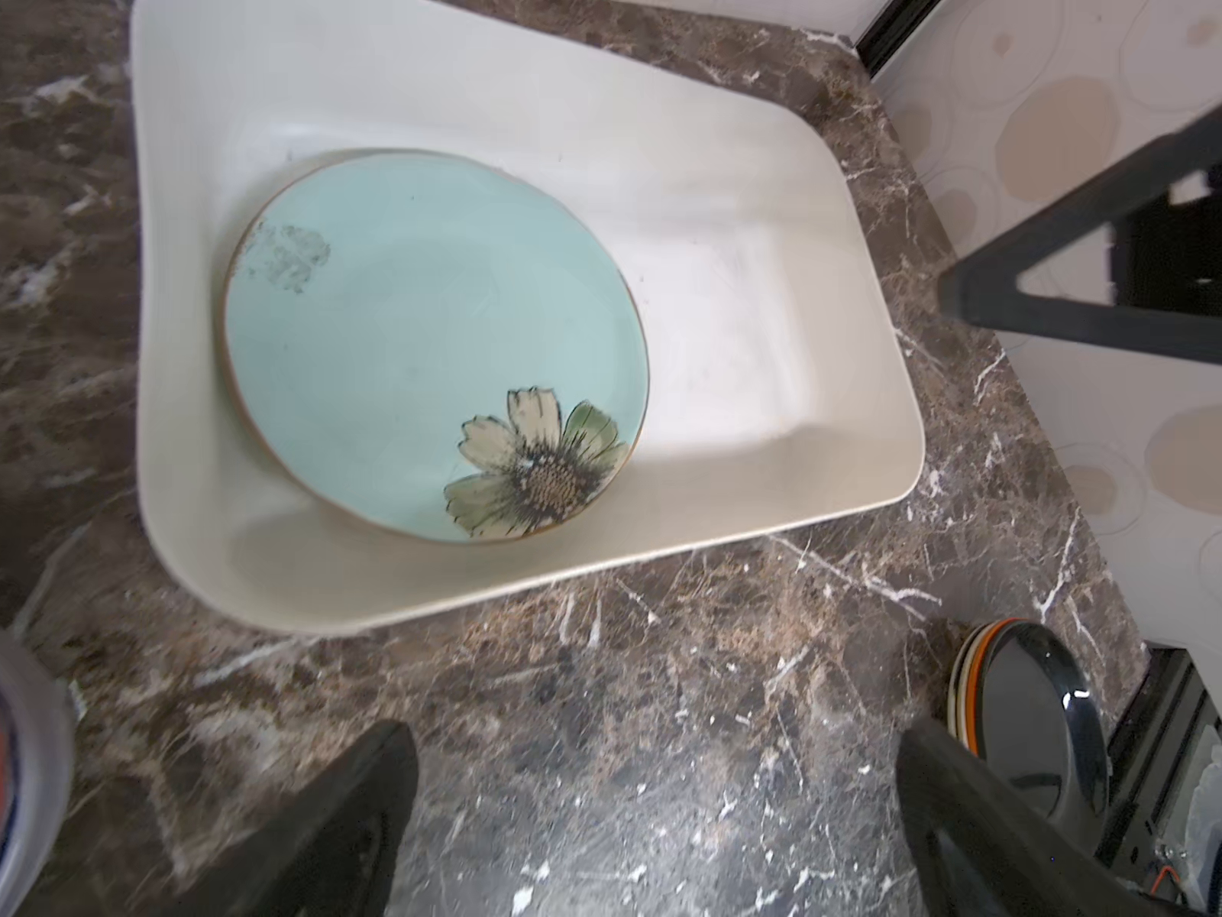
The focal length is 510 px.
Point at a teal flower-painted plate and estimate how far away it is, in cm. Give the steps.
Pixel: (418, 334)
Edge pixels: (361, 516), (509, 177)
Size in the image = √((509 - 361)² + (516 - 177)²) = 370 px
Actual size ≈ 19.3 cm
Distance from the camera = focal length × actual size / size in the image = 510 × 19.3 / 370 = 26.6 cm
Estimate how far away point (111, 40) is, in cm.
24.2
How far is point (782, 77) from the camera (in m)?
0.49
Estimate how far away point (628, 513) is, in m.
0.29
